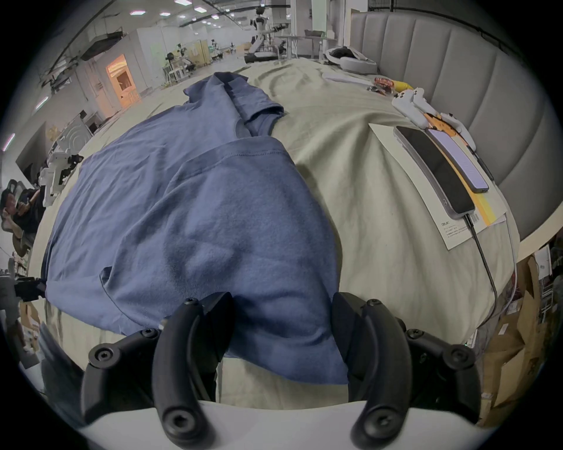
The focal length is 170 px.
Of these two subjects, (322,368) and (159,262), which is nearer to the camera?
(322,368)

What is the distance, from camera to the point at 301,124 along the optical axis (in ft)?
0.677

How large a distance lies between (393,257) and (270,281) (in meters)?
0.100

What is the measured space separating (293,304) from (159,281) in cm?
10.8

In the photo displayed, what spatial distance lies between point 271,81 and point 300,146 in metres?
0.328

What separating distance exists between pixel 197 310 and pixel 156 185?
171mm

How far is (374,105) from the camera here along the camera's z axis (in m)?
0.252

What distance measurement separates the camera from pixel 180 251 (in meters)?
0.120

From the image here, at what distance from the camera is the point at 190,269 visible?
0.115 m

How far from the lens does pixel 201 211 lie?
0.133 meters

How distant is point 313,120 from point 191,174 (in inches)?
7.23

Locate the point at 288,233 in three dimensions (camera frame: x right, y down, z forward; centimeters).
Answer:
(0.5, 0.6, 12.0)

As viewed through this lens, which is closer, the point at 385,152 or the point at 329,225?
the point at 329,225

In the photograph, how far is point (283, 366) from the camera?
3.43 inches

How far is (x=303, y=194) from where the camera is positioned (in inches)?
5.30

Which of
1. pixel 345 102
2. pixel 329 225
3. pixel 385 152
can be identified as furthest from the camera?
pixel 345 102

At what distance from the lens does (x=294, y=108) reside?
234 mm

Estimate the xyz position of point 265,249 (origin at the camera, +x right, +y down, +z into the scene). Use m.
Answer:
(-0.011, 0.017, 0.119)

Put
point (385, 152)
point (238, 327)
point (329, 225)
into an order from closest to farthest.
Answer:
point (238, 327) → point (329, 225) → point (385, 152)

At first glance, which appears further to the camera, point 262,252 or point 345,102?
point 345,102

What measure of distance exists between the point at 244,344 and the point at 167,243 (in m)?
0.102

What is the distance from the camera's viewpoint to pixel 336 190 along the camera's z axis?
0.487 ft

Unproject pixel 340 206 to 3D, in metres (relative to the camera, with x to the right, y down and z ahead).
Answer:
(0.052, -0.017, 0.140)
